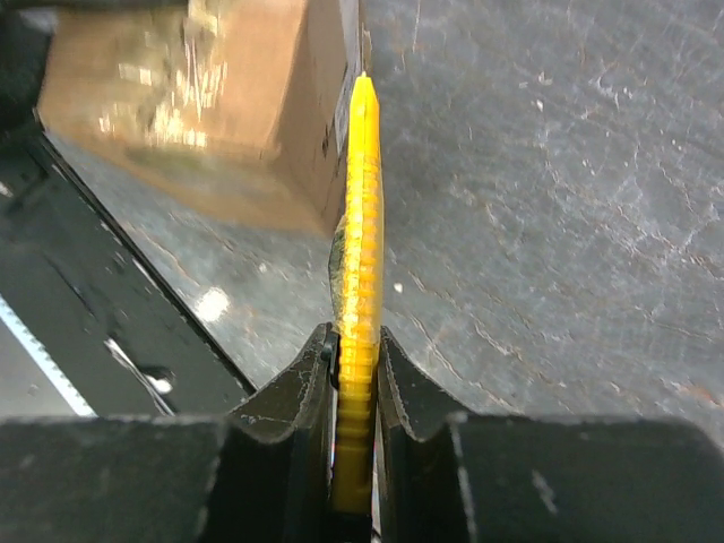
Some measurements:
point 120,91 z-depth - 18cm
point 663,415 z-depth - 36cm
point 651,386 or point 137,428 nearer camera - point 137,428
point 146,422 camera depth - 3cm
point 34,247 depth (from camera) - 40cm
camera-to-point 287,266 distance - 39cm
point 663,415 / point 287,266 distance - 34cm
